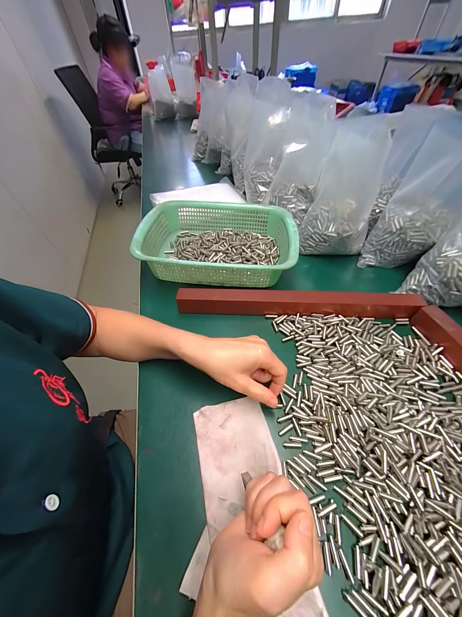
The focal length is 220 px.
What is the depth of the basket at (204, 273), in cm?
46.1
